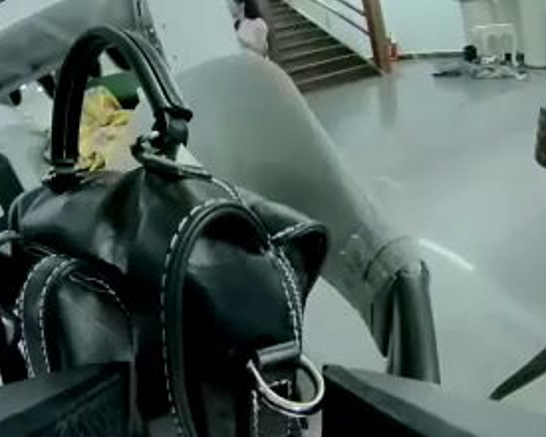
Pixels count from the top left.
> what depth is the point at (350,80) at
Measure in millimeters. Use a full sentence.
Relative to the camera, the point at (350,80) sits at a depth of 3496 millimeters.
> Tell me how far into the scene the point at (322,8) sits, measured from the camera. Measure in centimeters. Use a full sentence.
The range from the camera to the point at (322,8) is 387.8 centimeters.
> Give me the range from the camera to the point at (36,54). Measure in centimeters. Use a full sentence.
The camera sees the point at (36,54) at a depth of 68.3 centimeters.
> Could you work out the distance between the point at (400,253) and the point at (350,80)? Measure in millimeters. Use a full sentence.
The direct distance between the point at (400,253) and the point at (350,80) works out to 3797 millimeters.
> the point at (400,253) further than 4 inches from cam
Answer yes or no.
Yes
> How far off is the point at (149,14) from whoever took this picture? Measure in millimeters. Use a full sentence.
Seen from the camera, the point at (149,14) lies at a depth of 454 millimeters.
